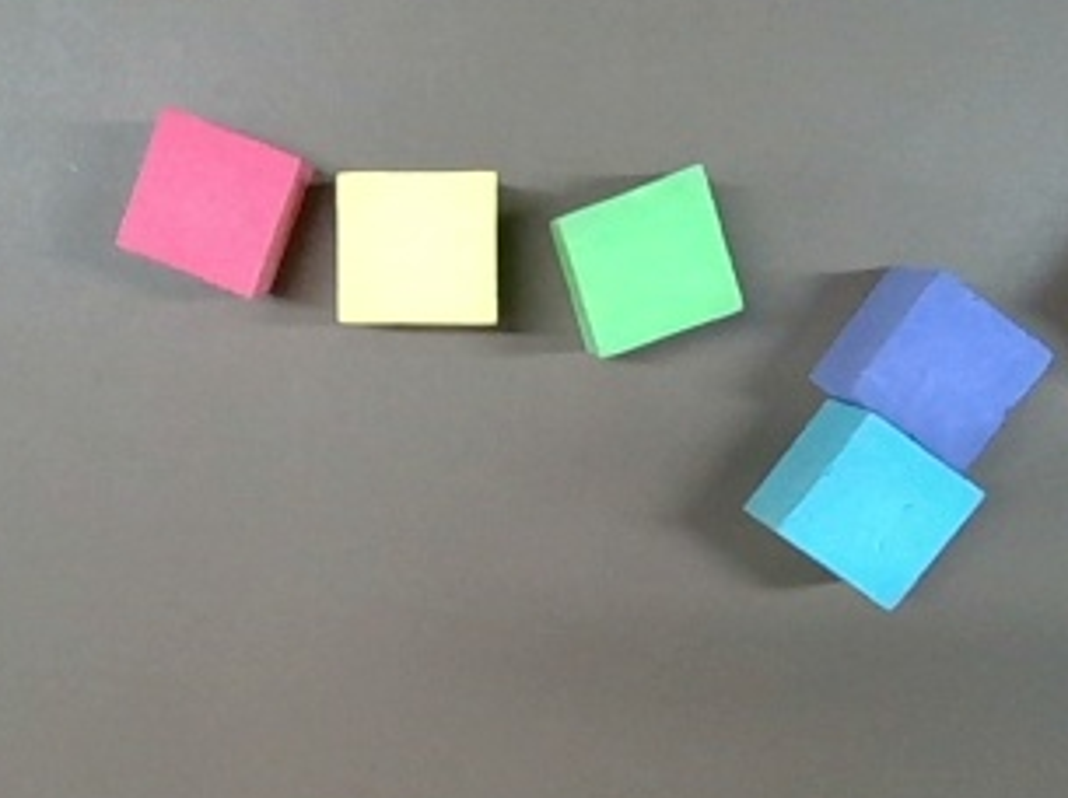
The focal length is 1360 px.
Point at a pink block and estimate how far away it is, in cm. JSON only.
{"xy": [215, 204], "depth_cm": 54.1}
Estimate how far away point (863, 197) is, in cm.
58.7
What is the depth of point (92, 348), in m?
0.611
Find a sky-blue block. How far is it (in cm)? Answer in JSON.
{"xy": [859, 495], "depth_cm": 54.8}
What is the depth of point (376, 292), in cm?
54.3
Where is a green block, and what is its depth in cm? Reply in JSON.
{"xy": [649, 274], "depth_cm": 53.7}
